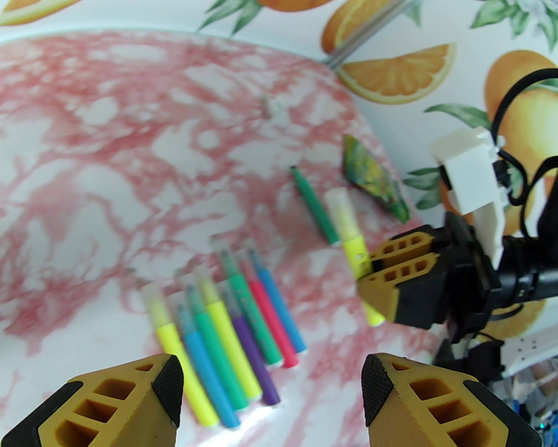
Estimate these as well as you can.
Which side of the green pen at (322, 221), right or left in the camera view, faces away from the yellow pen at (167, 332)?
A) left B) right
B
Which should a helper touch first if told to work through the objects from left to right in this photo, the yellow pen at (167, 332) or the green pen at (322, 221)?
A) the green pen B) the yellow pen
B
